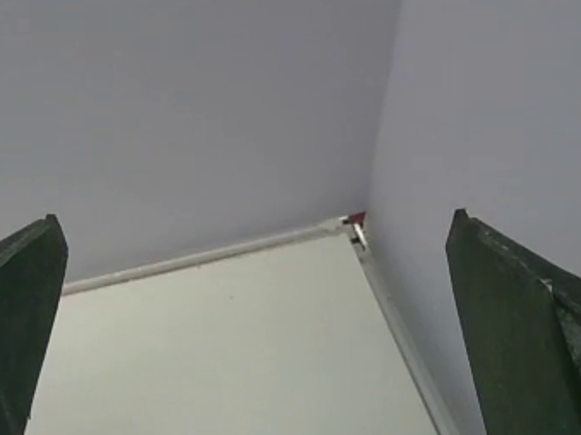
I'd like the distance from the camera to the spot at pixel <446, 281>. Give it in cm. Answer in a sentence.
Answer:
The range from the camera to the spot at pixel <446, 281> is 66.9cm.
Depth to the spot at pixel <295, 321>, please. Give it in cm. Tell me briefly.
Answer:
The depth of the spot at pixel <295, 321> is 74.6cm.
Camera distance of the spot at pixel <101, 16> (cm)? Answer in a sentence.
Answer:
The spot at pixel <101, 16> has a depth from the camera of 52.5cm.
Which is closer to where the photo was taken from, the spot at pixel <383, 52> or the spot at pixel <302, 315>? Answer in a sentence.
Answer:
Weighing the spot at pixel <383, 52> against the spot at pixel <302, 315> for camera distance, the nearer is the spot at pixel <383, 52>.
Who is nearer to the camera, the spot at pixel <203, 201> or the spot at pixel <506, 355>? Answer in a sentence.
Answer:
Between the spot at pixel <203, 201> and the spot at pixel <506, 355>, the one that comes first in depth is the spot at pixel <506, 355>.
